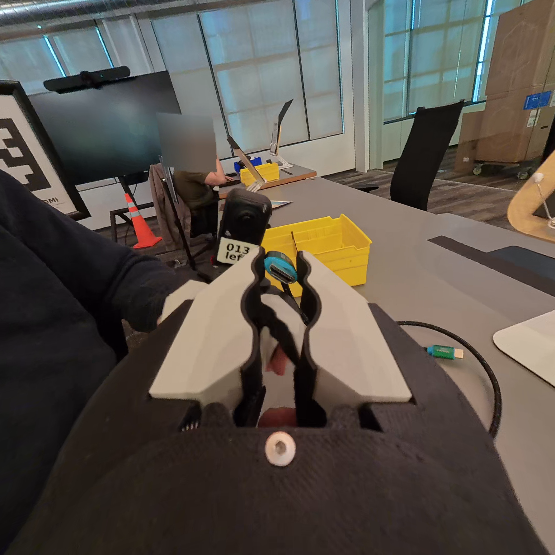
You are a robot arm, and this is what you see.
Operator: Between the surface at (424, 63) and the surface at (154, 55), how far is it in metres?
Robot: 4.6
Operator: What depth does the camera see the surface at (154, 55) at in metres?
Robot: 3.9
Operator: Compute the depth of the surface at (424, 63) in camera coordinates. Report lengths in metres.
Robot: 4.5
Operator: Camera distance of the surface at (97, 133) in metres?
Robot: 3.1
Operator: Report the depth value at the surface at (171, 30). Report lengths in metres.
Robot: 3.9
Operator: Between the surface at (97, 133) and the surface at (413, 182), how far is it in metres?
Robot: 3.6
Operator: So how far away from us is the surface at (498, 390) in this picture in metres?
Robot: 0.3
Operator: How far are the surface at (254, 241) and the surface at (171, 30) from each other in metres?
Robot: 5.5
